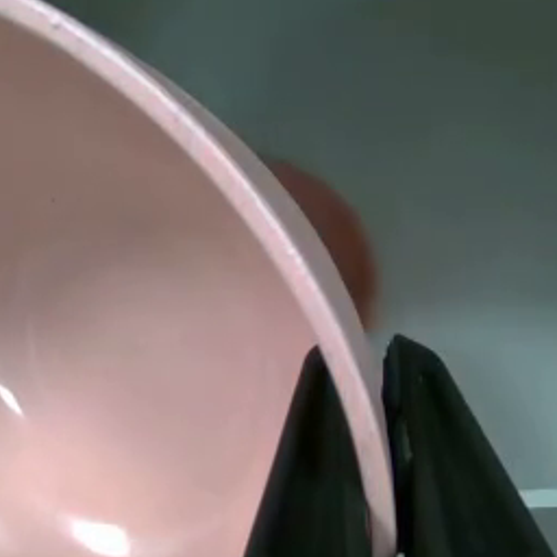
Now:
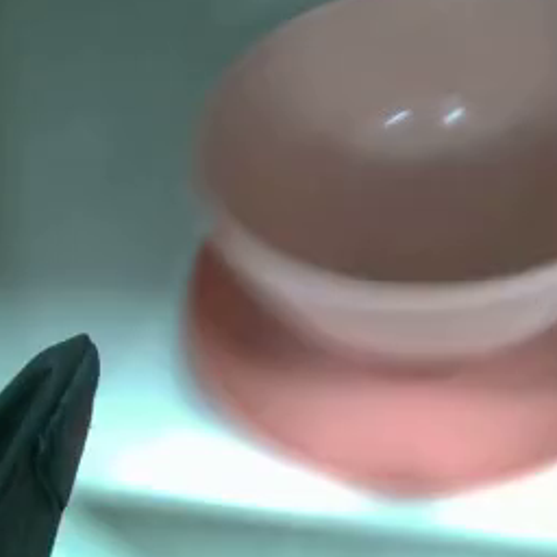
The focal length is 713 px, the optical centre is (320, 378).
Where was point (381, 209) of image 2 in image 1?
hidden
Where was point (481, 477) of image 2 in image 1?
hidden
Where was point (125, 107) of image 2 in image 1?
out of view
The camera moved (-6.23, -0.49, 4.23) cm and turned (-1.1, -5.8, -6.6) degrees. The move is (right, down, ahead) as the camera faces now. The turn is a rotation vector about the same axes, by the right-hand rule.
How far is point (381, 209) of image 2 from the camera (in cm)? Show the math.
Match in image 1: hidden, so can't triangulate
Estimated depth ~ 26.1 cm
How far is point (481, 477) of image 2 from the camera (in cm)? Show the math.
Match in image 1: hidden, so can't triangulate
Estimated depth ~ 20.5 cm
